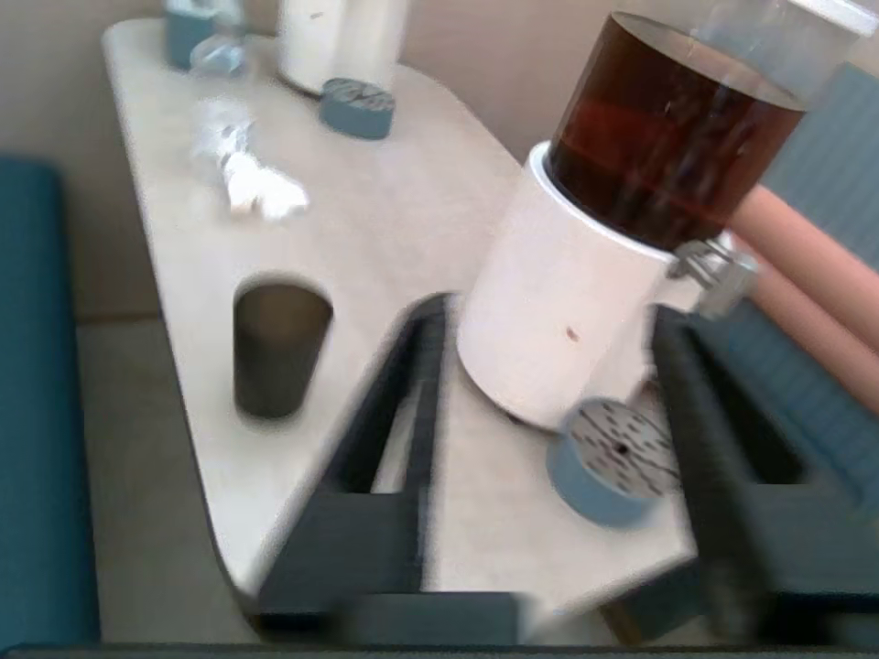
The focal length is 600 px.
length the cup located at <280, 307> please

12.0 cm

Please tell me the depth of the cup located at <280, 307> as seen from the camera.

48.5 cm

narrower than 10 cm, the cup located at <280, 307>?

yep

